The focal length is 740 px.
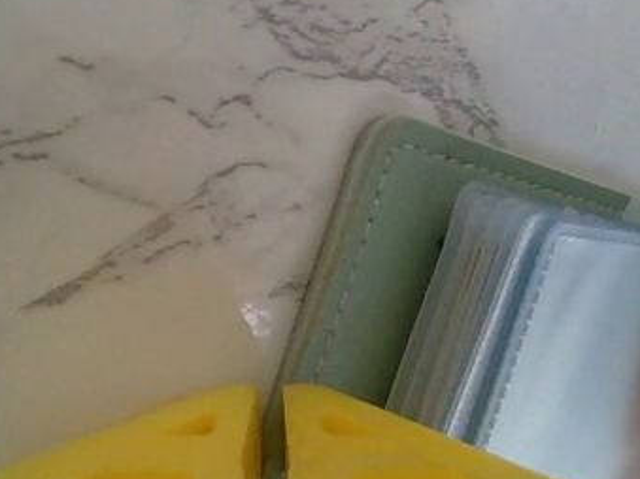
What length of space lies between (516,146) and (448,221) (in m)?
0.017

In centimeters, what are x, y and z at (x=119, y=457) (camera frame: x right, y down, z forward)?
(-1.9, 2.1, 7.1)

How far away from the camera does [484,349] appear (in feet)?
0.295

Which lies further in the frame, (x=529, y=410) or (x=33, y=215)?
(x=529, y=410)

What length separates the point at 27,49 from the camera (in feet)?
0.204

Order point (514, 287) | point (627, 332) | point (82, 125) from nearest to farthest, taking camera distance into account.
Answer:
1. point (82, 125)
2. point (514, 287)
3. point (627, 332)

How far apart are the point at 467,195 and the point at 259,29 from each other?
34 millimetres

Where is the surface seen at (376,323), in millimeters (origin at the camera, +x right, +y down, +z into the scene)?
(7, 11, 97)

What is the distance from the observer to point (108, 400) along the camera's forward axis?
8.0cm

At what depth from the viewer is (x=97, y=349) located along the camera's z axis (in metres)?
0.077

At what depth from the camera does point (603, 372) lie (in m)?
0.111

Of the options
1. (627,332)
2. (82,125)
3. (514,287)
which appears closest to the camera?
(82,125)

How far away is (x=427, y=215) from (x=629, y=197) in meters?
0.050

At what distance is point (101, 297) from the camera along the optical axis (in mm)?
75

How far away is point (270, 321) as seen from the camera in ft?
0.294

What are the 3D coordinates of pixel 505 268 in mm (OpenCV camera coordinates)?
(21, 3, 87)

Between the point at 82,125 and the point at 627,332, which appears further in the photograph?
the point at 627,332

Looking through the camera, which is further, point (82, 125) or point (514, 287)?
point (514, 287)

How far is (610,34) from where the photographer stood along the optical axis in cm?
11.1

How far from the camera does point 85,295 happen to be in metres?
0.074

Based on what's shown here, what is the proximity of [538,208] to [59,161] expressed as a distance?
5.4cm
